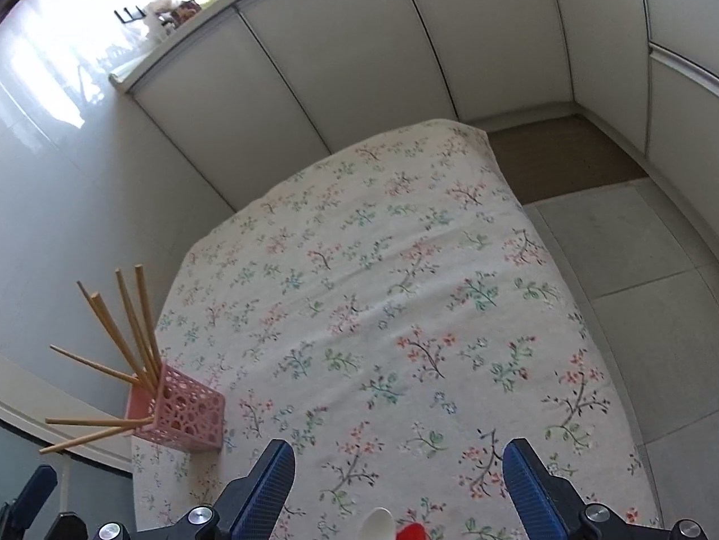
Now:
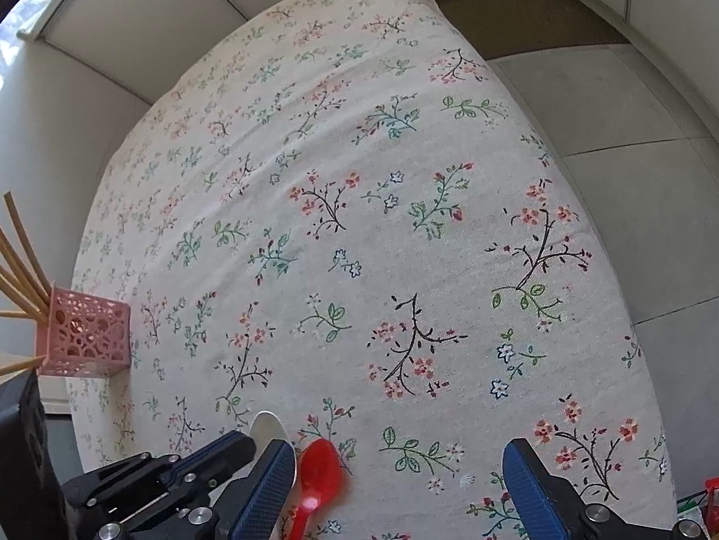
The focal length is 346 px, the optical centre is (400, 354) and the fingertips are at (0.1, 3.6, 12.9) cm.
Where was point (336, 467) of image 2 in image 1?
out of view
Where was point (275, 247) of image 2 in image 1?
[385, 382]
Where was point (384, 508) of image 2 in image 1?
out of view
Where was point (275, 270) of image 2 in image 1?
[384, 400]
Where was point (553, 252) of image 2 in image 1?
[585, 402]
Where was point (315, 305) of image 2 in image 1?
[419, 430]
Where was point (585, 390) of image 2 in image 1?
[603, 490]
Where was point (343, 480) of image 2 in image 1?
out of view
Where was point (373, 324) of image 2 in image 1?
[463, 448]
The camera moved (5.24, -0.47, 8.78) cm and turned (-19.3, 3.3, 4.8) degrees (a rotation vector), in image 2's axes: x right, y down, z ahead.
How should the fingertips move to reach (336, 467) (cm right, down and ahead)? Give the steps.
Match in image 1: out of view, so can't triangulate
Depth by eye ≈ 19.3 cm
Right of the camera ≈ -3.8 cm
Down from the camera ≈ 6.6 cm
Offset = (right, down, depth) - fingertips = (-3.8, 6.6, 19.3) - (0.1, 3.6, 12.9) = (-3.9, 3.0, 6.4) cm
Would closing now pinch that exact spot? no
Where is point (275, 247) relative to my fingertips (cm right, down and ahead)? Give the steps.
Match in image 1: (385, 382)
Lens distortion: too large to triangulate
Depth by eye ≈ 22.2 cm
Right of the camera ≈ -8.7 cm
Down from the camera ≈ -7.4 cm
Offset = (right, down, depth) - fingertips = (-8.7, -7.4, 22.2) - (0.1, 3.6, 12.9) = (-8.8, -11.0, 9.3) cm
Would closing now pinch that exact spot? no
